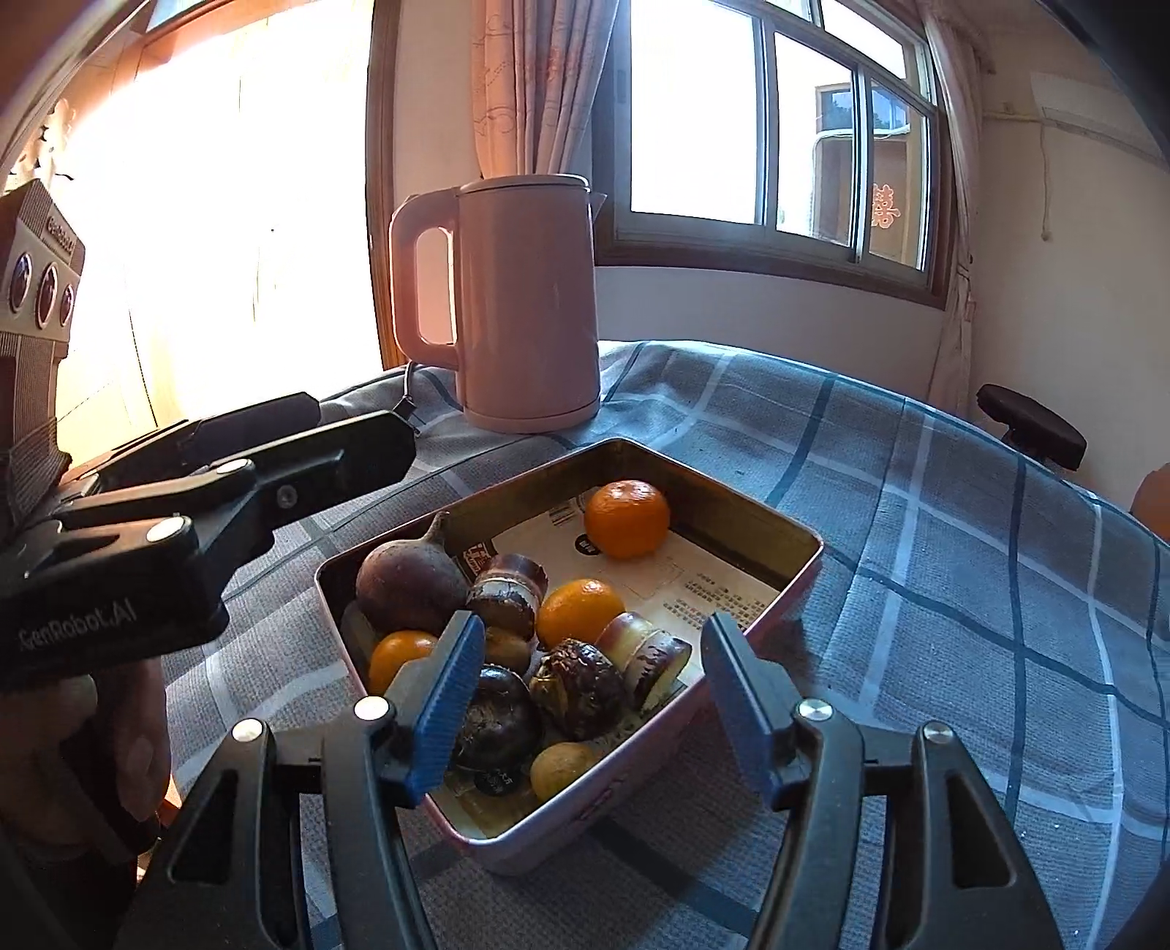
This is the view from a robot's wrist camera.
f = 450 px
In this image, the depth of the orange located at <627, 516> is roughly 9.5 inches.
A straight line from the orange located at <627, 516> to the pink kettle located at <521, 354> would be 8.0 inches long.
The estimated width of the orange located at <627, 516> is 1.9 inches.
